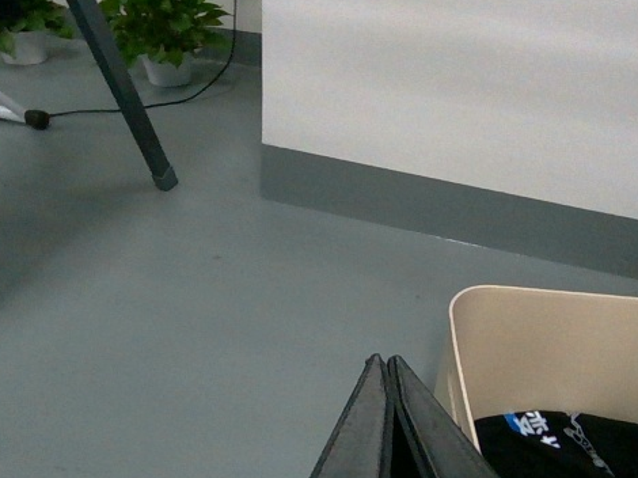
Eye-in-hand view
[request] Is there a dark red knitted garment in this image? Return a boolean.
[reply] False
